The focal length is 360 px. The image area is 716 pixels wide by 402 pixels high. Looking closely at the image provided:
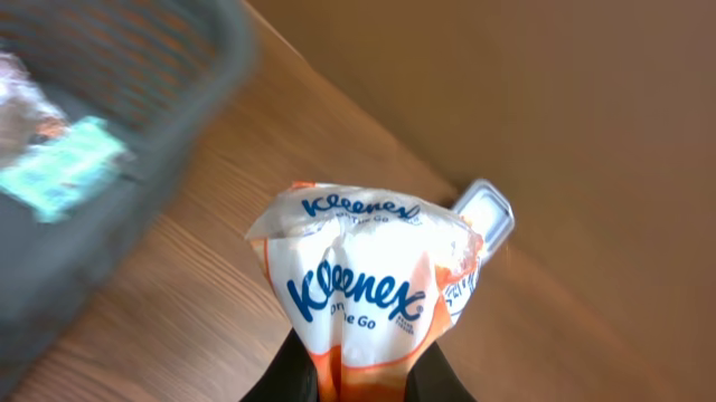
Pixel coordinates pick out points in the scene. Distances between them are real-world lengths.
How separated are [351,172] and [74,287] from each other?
399mm

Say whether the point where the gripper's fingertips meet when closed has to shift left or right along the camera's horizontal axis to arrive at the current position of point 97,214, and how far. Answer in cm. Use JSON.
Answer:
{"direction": "left", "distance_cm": 27.8}

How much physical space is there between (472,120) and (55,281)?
596 millimetres

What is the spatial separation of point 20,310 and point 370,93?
574 mm

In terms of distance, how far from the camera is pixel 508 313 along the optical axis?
0.647m

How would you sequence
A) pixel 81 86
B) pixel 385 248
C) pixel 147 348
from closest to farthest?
pixel 385 248
pixel 147 348
pixel 81 86

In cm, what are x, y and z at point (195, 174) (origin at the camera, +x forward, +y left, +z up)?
(50.0, 22.7, 3.8)

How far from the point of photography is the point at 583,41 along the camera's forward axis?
0.449m

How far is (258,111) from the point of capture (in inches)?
23.04

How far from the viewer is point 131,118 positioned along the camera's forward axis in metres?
0.475

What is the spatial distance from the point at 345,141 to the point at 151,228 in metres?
0.330

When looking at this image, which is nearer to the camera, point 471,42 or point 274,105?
point 471,42

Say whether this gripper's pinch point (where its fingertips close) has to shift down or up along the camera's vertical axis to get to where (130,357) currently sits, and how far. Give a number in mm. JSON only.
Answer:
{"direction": "down", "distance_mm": 136}

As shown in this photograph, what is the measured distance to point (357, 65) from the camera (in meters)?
0.659

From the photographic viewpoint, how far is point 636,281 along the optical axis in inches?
25.90

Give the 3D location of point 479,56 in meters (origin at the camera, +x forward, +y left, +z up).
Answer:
(0.531, -0.176, 0.214)

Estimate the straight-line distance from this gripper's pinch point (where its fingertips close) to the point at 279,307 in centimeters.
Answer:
41.3

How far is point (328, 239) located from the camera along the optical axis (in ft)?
0.229

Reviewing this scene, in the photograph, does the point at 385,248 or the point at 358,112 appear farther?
the point at 358,112

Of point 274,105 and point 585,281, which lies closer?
point 274,105

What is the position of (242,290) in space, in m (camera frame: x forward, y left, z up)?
(0.469, 0.152, -0.115)

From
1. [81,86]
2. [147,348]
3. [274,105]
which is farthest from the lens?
[274,105]

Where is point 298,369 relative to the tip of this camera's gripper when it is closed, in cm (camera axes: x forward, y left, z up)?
(-3.2, 1.0, 0.5)

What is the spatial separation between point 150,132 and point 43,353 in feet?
0.910

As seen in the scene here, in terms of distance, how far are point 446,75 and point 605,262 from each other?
1.485ft

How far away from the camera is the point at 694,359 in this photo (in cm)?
71.6

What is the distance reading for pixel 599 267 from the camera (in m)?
0.677
